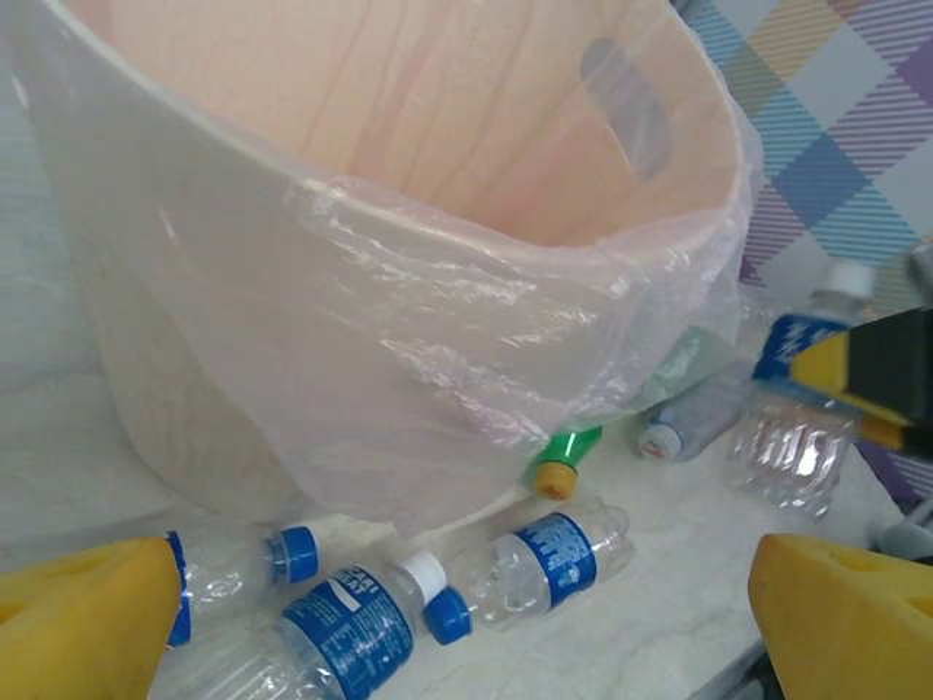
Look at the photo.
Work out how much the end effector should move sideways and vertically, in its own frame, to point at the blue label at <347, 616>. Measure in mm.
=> left by 58 mm / down by 180 mm
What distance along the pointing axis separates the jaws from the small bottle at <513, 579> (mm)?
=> 191 mm
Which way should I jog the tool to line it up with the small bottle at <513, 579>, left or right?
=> right
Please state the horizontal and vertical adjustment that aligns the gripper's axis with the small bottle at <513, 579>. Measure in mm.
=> right by 35 mm / down by 213 mm
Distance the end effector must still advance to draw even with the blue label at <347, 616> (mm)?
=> 137 mm
